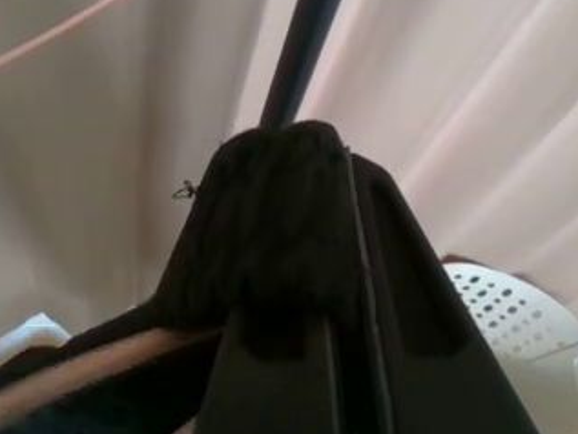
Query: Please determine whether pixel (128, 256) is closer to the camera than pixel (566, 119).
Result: nope
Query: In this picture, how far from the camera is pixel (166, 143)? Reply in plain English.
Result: 69.7 centimeters or so.
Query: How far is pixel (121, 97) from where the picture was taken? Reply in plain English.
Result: It's roughly 63.3 centimeters from the lens.
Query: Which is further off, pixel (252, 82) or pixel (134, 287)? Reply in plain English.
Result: Pixel (134, 287), I'd say.
